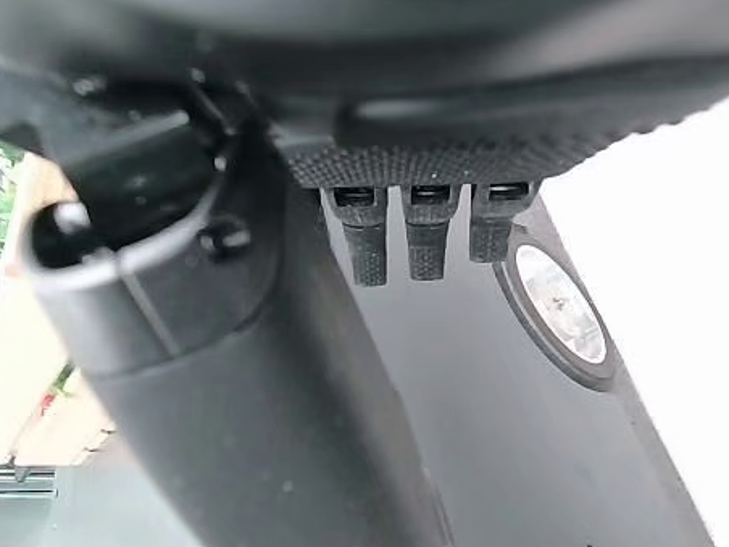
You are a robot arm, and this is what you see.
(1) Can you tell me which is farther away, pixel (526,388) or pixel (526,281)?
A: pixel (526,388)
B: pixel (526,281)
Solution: B
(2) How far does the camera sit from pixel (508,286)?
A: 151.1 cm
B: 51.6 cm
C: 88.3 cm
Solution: B
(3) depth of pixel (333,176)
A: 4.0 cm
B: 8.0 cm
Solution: B
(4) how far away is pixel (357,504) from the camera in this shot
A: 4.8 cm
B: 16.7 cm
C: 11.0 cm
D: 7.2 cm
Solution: D
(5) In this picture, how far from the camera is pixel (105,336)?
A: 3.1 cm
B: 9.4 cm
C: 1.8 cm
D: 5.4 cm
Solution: D
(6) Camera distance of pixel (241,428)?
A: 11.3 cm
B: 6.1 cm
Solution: B
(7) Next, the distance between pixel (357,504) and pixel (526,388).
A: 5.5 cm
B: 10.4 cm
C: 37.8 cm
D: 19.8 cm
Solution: C
